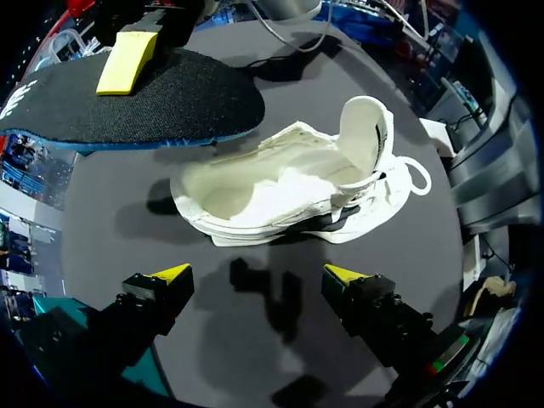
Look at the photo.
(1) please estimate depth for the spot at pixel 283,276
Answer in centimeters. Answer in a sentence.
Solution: Along the camera's viewing axis, the spot at pixel 283,276 is 21.1 cm out.
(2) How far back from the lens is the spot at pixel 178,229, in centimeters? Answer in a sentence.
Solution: The distance between the lens and the spot at pixel 178,229 is 23.5 cm.
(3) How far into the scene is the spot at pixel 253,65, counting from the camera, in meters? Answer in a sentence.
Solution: From the lens, the spot at pixel 253,65 is about 0.339 m away.
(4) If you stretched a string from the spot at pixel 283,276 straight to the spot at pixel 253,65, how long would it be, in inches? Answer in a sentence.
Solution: The direct distance between the spot at pixel 283,276 and the spot at pixel 253,65 works out to 17.5 in.
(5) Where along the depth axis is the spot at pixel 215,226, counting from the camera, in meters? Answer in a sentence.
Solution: Along the camera's viewing axis, the spot at pixel 215,226 is 0.144 m out.
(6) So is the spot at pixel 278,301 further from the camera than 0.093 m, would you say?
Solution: yes
